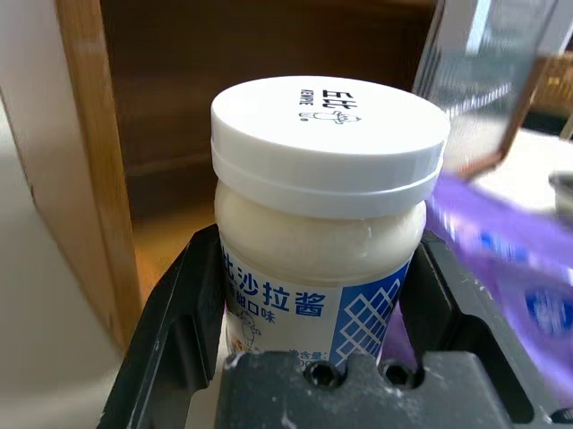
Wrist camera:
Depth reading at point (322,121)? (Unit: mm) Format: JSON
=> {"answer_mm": 68}
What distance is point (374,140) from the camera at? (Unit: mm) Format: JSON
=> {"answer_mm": 62}
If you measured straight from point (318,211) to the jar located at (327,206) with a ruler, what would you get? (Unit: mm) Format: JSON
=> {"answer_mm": 2}
